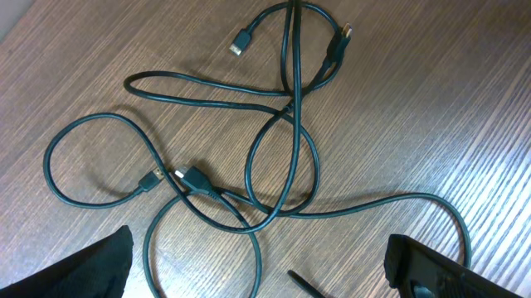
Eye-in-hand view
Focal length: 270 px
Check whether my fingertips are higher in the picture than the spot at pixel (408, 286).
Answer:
yes
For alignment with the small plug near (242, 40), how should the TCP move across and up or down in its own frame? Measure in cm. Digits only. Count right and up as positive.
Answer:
(-2.4, 5.6)
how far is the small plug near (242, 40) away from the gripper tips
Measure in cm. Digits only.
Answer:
25.7
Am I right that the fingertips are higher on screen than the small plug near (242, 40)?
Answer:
no
